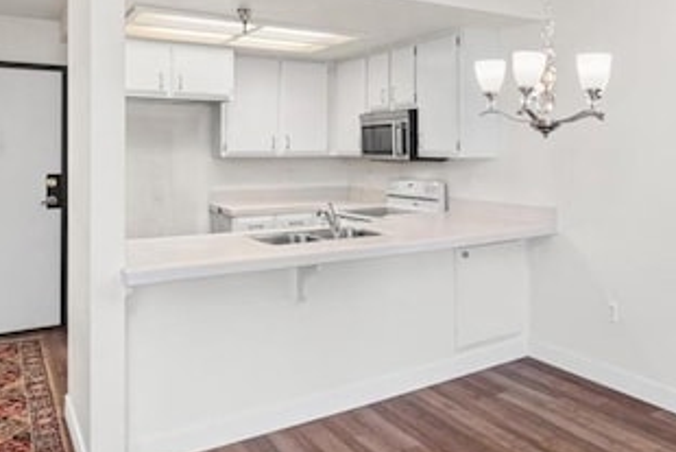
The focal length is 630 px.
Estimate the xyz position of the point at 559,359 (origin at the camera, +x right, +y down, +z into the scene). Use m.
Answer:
(1.46, 0.86, 4.09)

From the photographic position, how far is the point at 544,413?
3465 mm

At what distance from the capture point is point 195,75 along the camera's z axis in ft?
16.2

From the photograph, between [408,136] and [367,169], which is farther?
[367,169]

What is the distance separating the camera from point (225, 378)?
3.29 m

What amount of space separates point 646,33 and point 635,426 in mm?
2128

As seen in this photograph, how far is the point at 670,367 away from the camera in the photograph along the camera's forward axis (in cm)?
339

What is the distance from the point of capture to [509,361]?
426cm

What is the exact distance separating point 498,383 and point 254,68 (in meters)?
3.27

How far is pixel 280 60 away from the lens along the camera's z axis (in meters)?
5.54

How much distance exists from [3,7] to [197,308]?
9.69 feet

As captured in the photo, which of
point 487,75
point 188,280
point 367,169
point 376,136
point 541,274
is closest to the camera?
point 487,75

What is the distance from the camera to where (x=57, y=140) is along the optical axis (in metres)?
5.16

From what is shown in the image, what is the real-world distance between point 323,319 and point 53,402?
5.21ft

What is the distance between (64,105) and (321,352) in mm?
3053

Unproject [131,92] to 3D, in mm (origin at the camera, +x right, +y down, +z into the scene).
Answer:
(-1450, -976, 4684)

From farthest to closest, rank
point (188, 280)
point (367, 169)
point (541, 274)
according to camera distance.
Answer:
point (367, 169)
point (541, 274)
point (188, 280)

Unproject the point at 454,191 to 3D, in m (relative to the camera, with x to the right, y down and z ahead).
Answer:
(0.92, -0.28, 4.85)

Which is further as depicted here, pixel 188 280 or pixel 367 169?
pixel 367 169

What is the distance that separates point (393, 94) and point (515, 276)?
1713mm

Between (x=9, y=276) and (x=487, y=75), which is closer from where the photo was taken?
(x=487, y=75)

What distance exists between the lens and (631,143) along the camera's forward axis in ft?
11.3

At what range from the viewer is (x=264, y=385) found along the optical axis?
3410 mm
